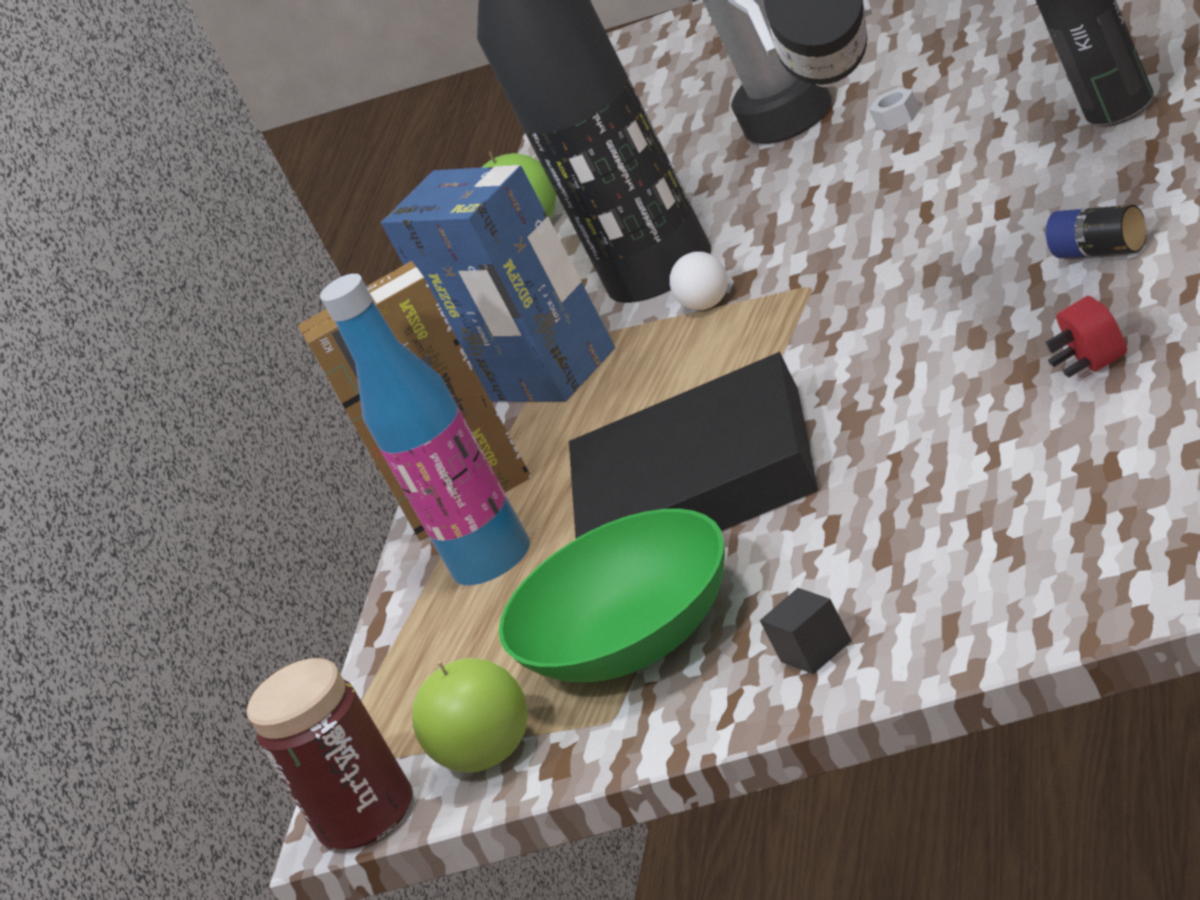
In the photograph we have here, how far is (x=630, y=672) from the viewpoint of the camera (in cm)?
214.4

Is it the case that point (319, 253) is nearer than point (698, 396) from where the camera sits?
No

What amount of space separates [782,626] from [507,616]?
219 mm

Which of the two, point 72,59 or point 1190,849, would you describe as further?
point 1190,849

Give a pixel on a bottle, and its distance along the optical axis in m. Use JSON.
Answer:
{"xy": [427, 444], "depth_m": 2.294}

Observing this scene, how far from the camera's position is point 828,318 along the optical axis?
2.447 meters

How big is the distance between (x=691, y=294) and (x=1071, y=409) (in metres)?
0.407

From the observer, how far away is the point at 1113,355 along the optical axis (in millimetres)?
2214

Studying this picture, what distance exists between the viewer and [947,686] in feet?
6.575

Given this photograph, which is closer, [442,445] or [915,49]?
[442,445]

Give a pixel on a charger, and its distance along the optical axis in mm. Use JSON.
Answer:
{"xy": [1086, 337], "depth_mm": 2203}

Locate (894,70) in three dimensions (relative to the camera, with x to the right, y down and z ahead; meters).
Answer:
(0.236, -0.304, 2.748)

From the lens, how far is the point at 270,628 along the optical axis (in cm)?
292.7

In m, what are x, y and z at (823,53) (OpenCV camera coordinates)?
(0.138, -0.244, 2.111)

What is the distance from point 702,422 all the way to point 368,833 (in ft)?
1.278

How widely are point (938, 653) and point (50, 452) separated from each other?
0.896 m

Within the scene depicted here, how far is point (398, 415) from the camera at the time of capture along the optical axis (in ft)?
7.490

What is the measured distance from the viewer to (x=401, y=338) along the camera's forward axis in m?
2.376

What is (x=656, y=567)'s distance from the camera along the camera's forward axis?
223.6 cm
